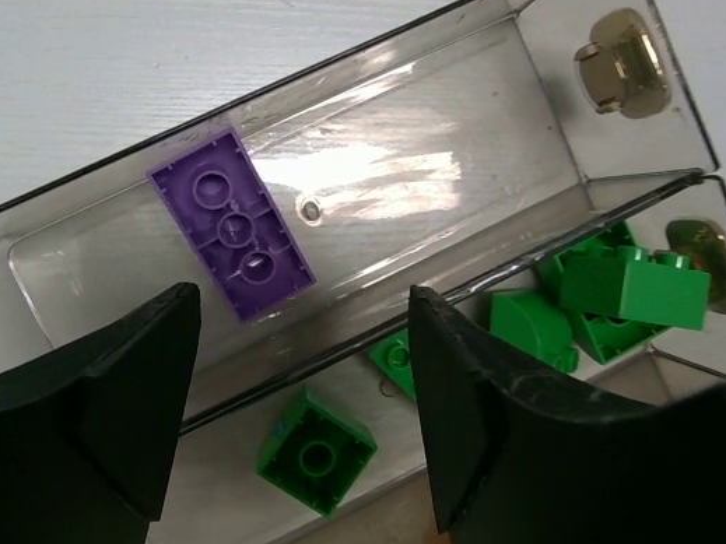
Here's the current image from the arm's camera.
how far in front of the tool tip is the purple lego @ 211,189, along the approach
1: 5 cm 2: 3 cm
1: 5 cm
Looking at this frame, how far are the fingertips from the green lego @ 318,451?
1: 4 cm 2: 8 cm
2: 8 cm
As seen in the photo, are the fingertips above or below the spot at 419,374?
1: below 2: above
2: above
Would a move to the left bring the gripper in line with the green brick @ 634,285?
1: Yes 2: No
2: No
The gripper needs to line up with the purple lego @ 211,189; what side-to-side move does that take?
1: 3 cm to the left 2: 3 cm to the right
1: 3 cm to the left
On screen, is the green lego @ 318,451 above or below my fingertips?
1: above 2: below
2: below
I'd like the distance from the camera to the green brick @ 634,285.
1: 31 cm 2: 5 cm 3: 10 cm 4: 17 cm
4: 17 cm
